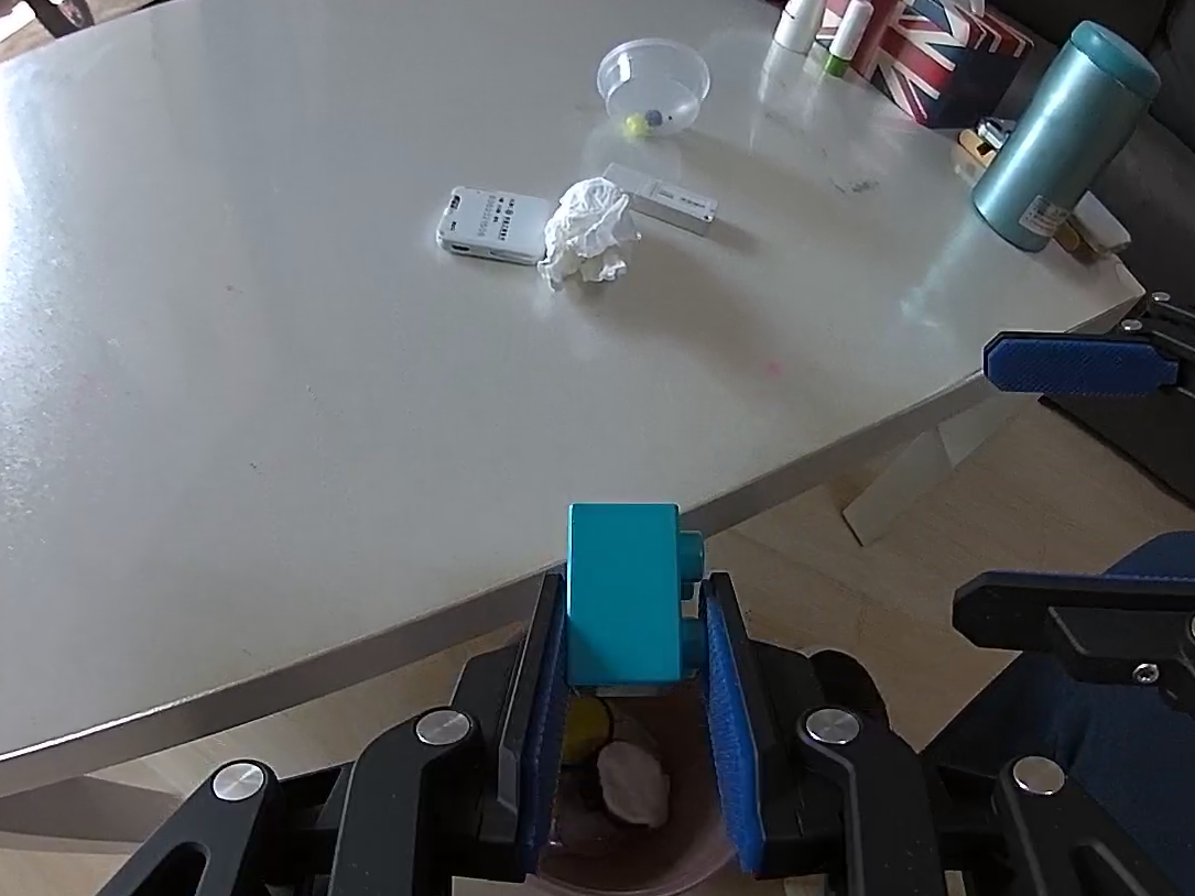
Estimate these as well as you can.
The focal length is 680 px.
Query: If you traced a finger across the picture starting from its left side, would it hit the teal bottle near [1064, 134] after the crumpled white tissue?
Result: yes
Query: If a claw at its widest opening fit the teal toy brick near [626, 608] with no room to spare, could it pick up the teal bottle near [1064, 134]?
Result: no
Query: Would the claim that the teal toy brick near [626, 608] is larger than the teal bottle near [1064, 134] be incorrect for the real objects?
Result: yes
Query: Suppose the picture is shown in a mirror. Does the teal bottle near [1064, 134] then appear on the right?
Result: no
